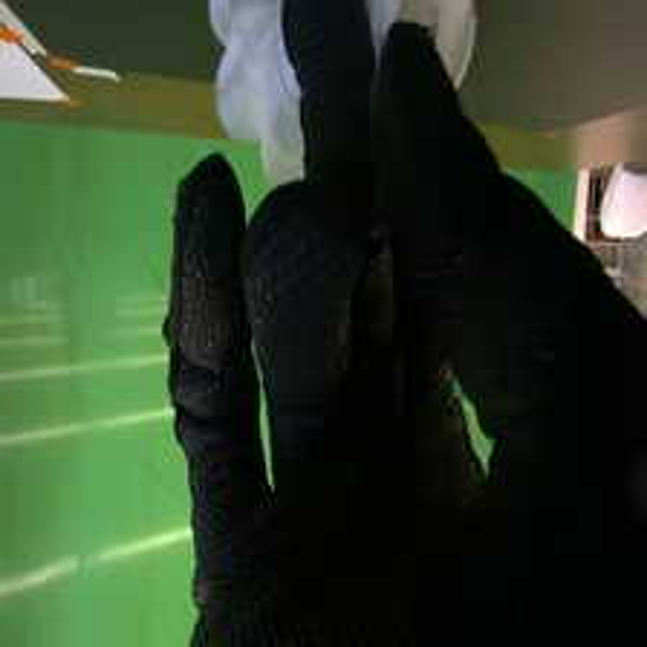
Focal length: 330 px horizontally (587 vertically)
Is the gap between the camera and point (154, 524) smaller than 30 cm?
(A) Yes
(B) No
(B) No
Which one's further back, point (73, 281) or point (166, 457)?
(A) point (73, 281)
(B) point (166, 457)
(B) point (166, 457)
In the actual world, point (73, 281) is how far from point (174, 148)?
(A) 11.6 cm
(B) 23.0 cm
(B) 23.0 cm
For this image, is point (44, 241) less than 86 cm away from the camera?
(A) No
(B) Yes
(B) Yes
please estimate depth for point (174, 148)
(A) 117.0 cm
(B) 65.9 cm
(B) 65.9 cm
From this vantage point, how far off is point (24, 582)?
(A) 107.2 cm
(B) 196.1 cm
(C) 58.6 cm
(C) 58.6 cm
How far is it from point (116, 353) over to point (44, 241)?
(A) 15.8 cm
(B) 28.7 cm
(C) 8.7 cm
(A) 15.8 cm
